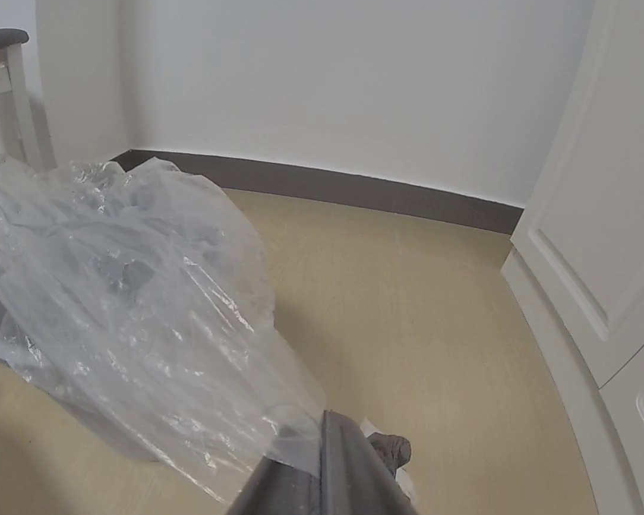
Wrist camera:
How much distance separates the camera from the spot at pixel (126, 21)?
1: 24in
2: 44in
1
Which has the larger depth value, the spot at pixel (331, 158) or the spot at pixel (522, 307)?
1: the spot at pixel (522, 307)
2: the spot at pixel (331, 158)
2
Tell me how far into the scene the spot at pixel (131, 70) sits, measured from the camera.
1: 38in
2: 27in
2
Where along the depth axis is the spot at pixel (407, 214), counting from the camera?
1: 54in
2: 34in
2
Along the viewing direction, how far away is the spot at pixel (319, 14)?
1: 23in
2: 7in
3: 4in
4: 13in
1
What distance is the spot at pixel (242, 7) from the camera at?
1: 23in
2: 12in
1
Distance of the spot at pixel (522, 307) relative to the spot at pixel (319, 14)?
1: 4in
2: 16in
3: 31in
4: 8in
3
